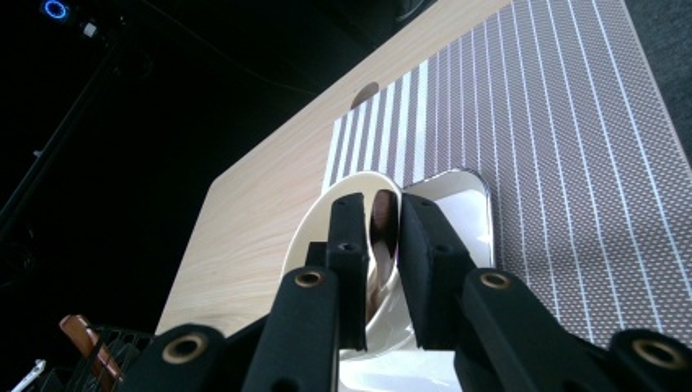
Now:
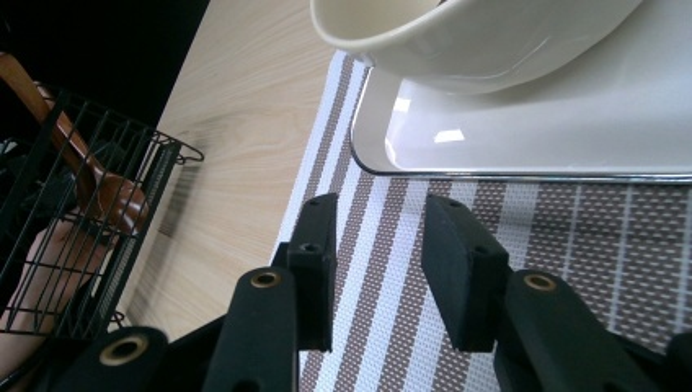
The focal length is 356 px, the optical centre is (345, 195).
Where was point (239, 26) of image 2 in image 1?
[230, 232]
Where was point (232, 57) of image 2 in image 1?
[227, 260]
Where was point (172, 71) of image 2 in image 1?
[169, 243]
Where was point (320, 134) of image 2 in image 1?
hidden
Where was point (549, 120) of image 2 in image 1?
[414, 361]
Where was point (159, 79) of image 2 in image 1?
[157, 253]
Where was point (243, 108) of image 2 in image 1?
[240, 312]
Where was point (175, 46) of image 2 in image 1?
[172, 222]
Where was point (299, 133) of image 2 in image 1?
hidden
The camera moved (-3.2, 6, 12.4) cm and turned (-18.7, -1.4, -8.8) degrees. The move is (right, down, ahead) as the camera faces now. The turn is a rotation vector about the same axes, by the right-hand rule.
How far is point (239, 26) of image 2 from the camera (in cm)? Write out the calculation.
In image 1: (230, 232)
Lens distortion: small
Corrected for the turn = (230, 232) rotated by (18.7, 1.4, 8.8) degrees = (241, 97)
Shift in y = 97 − 26 = 71 px
Pixels from centre = 97 − 195 = -98 px
Depth = (focal length × move down − pixels from centre × move ahead) ÷ shift = (356 × 6 − (-98) × 12.4) ÷ 71 = (2136 − (-1215.2)) ÷ 71 = 3351.2 ÷ 71 = 47.2 cm
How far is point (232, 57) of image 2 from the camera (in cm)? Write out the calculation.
In image 1: (227, 260)
Lens distortion: small
Corrected for the turn = (227, 260) rotated by (18.7, 1.4, 8.8) degrees = (237, 125)
Shift in y = 125 − 57 = 68 px
Pixels from centre = 125 − 195 = -70 px
Depth = (focal length × move down − pixels from centre × move ahead) ÷ shift = (356 × 6 − (-70) × 12.4) ÷ 68 = (2136 − (-868)) ÷ 68 = 3004 ÷ 68 = 44.2 cm
